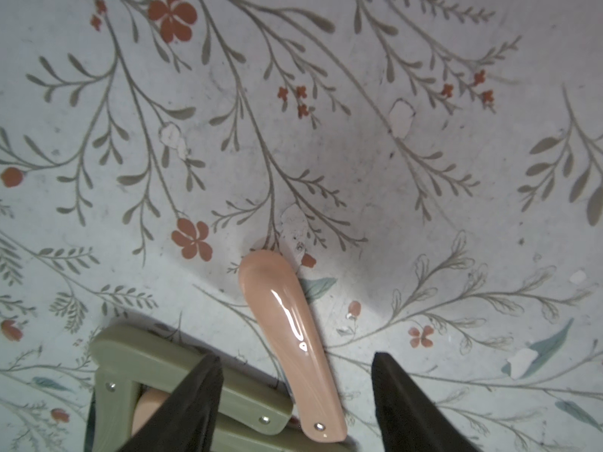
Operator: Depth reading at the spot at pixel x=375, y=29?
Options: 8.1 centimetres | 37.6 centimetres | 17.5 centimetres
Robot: 8.1 centimetres
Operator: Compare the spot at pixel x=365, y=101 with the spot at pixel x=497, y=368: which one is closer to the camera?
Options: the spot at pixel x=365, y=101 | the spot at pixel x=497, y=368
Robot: the spot at pixel x=365, y=101
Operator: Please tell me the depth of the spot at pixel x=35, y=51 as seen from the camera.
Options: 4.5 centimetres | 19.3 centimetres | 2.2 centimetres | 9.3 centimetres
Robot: 9.3 centimetres
